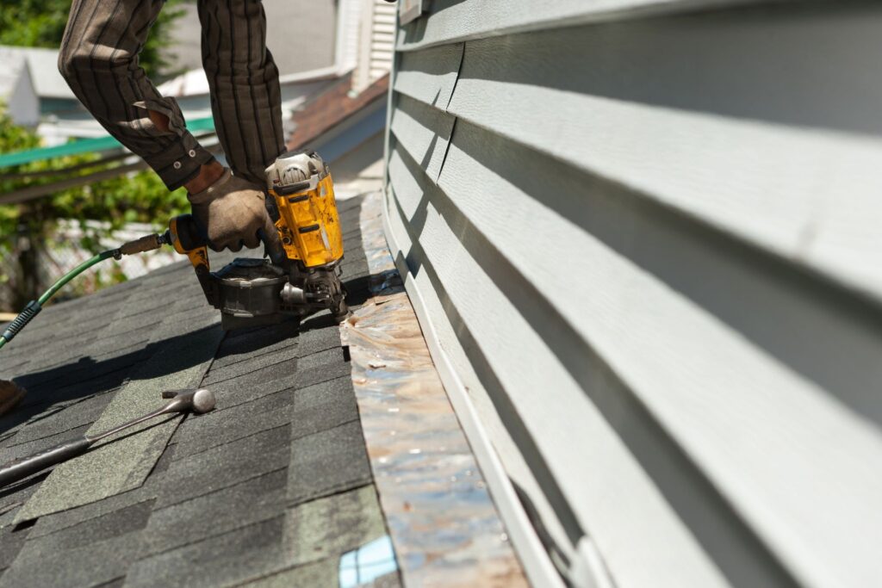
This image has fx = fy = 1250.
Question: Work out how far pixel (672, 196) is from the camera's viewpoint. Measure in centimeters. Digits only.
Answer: 115

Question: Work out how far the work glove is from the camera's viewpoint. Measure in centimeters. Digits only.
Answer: 194

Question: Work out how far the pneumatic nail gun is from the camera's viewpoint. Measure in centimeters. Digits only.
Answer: 202

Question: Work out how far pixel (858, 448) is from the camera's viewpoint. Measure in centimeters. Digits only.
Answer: 100

